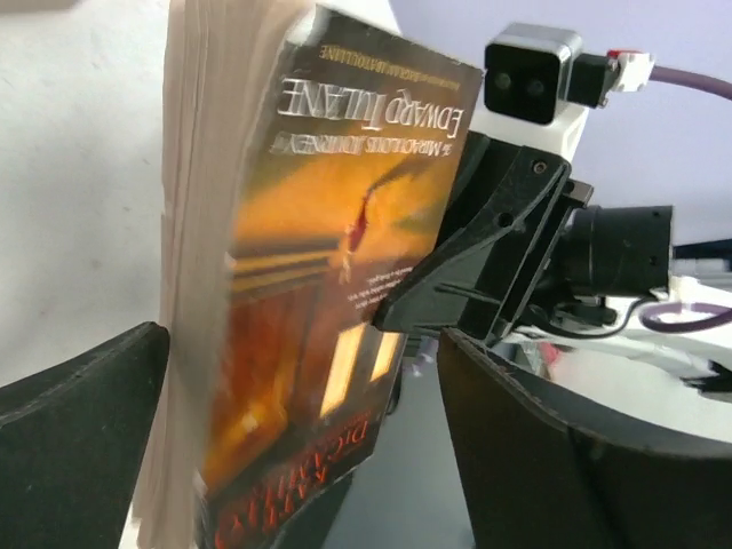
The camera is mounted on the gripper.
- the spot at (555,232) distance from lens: 26.2 cm
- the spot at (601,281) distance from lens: 31.3 cm
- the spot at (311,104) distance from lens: 12.4 cm
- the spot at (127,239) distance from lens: 32.5 cm
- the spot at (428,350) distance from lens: 65.0 cm
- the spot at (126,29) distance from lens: 32.5 cm
